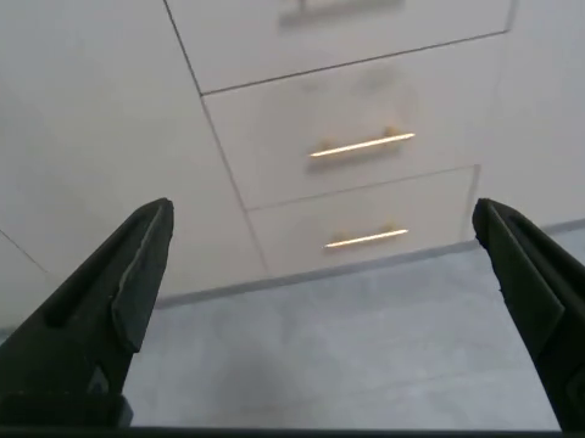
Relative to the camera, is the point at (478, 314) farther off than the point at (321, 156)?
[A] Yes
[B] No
A

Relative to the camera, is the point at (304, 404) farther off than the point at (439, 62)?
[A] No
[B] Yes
B

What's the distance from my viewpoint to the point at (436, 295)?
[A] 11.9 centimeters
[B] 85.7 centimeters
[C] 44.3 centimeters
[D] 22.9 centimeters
B

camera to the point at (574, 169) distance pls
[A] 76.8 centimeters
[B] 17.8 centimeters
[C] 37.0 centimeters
A

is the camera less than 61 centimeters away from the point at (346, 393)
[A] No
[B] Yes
A

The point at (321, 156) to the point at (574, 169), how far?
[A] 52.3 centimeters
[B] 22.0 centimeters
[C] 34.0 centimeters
A

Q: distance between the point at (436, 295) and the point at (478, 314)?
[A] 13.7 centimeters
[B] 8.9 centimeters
B

